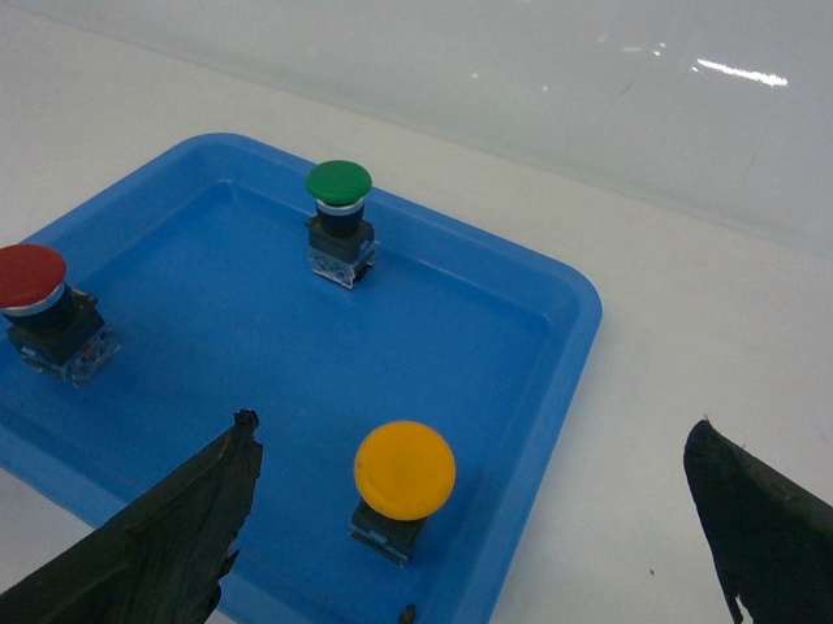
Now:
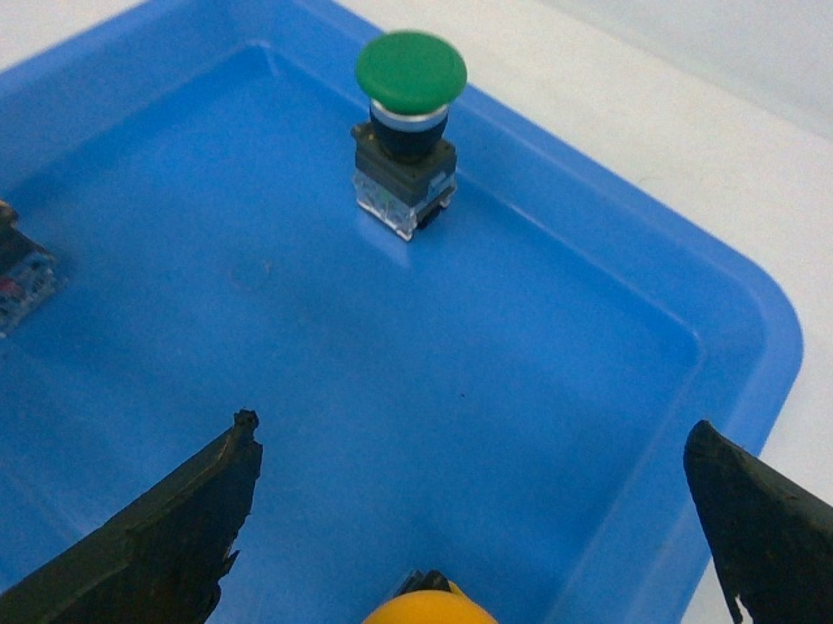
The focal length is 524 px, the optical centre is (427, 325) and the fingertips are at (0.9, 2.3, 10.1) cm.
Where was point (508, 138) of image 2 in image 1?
[406, 216]
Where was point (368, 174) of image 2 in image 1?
[319, 249]
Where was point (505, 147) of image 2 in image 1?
[404, 221]
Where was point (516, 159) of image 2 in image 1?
[412, 228]
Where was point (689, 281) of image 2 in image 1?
[533, 284]
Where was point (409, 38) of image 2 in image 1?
[335, 163]
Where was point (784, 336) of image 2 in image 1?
[589, 304]
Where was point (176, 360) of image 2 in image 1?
[208, 385]
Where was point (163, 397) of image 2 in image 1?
[203, 408]
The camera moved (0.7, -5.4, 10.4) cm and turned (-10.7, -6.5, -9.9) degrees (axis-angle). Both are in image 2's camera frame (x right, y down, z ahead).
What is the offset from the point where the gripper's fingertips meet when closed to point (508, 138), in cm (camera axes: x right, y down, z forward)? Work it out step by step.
Same point in image 1: (406, 216)
Lens distortion: small
Corrected for the turn = (406, 216) rotated by (10.7, 6.5, 9.9) degrees = (495, 111)
Disparity in y = 111 - 138 = -27 px
Pixels from centre = 111 - 325 = -214 px
Depth = (focal length · move down - pixels from centre · move ahead) / disparity = (524 · (-5.4) - (-214) · 10.4) / (-27) = (-2829.6 - (-2225.6)) / (-27) = -604 / (-27) = 22.4 cm
Right of the camera = (x - centre x) · depth / focal length = (508 - 427) · 22.4 / 524 = 3.5 cm
Down from the camera = (y - centre y) · depth / focal length = (138 - 325) · 22.4 / 524 = -8.0 cm
Offset = (right, down, depth) - fingertips = (3.5, -8.0, 22.4) - (0.9, 2.3, 10.1) = (2.6, -10.3, 12.3) cm
Would the fingertips close on that exact spot? no
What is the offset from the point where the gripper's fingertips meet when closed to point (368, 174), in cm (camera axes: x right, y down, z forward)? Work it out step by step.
Same point in image 1: (319, 249)
Lens distortion: small
Corrected for the turn = (319, 249) rotated by (10.7, 6.5, 9.9) degrees = (400, 134)
Disparity in y = 134 - 174 = -40 px
Pixels from centre = 134 - 325 = -191 px
Depth = (focal length · move down - pixels from centre · move ahead) / disparity = (524 · (-5.4) - (-191) · 10.4) / (-40) = (-2829.6 - (-1986.4)) / (-40) = -843.2 / (-40) = 21.1 cm
Right of the camera = (x - centre x) · depth / focal length = (368 - 427) · 21.1 / 524 = -2.4 cm
Down from the camera = (y - centre y) · depth / focal length = (174 - 325) · 21.1 / 524 = -6.1 cm
Offset = (right, down, depth) - fingertips = (-2.4, -6.1, 21.1) - (0.9, 2.3, 10.1) = (-3.3, -8.4, 11.0) cm
Would the fingertips close on that exact spot? no
